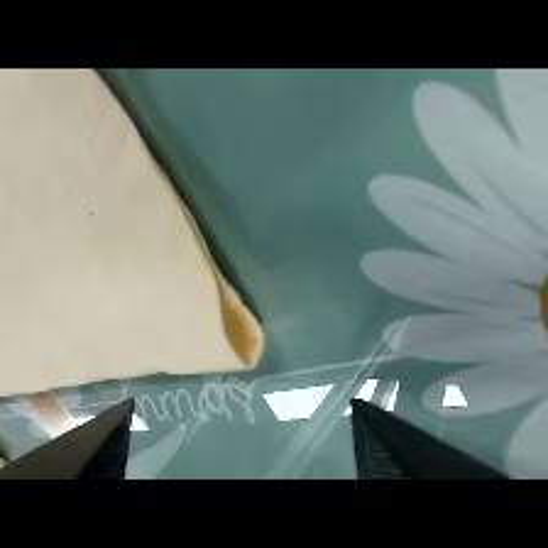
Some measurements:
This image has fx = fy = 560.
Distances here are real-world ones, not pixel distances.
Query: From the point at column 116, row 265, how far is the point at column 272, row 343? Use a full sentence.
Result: A straight line from the point at column 116, row 265 to the point at column 272, row 343 would be 70 mm long.
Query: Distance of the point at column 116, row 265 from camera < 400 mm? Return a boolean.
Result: True
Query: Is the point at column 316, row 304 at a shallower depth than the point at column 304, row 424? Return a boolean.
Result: True
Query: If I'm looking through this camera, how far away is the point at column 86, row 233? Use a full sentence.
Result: The camera is separated from the point at column 86, row 233 by 211 mm.
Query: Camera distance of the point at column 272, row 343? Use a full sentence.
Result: From the lens, the point at column 272, row 343 is about 183 mm away.
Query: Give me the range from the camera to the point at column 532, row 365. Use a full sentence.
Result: The z-distance from the camera to the point at column 532, row 365 is 131 mm.
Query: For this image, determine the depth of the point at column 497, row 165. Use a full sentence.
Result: The range from the camera to the point at column 497, row 165 is 112 mm.
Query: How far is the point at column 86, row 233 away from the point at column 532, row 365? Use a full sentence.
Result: The straight-line distance between the point at column 86, row 233 and the point at column 532, row 365 is 154 mm.
